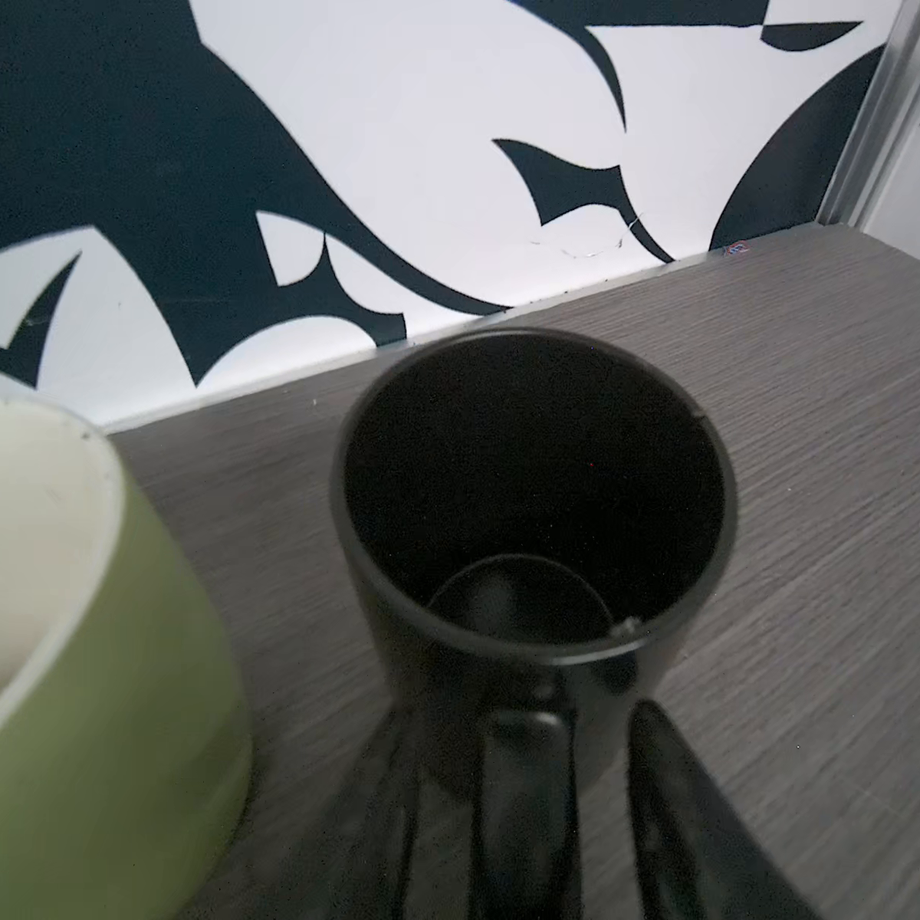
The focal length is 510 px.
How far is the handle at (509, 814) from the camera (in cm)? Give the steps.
Real span ≈ 1.6 cm
Opposite edges: (473, 814), (576, 814)
Span in the image = 576 - 473 = 103 px
Depth = focal length × real span / span in the image = 510 × 1.6 / 103 = 7.9 cm
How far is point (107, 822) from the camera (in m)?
0.081
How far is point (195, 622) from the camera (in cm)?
10.0
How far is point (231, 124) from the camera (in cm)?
22.7
